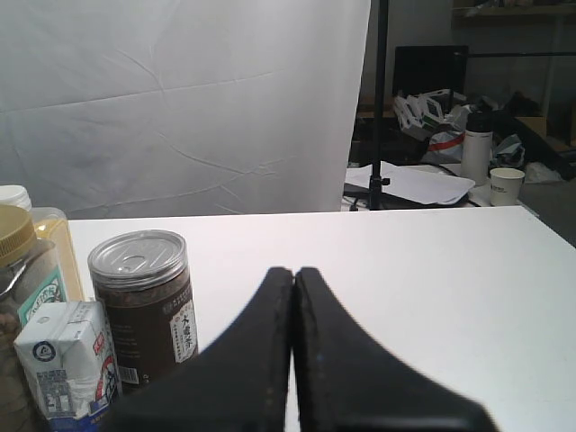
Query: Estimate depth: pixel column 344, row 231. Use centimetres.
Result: About 64.5cm
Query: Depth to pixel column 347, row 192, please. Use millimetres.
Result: About 1115mm
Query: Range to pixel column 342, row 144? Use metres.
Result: About 1.037m
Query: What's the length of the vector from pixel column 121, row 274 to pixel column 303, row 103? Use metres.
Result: About 0.739m
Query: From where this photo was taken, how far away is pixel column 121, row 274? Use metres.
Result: About 0.334m
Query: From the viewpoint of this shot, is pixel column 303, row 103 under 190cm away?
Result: Yes
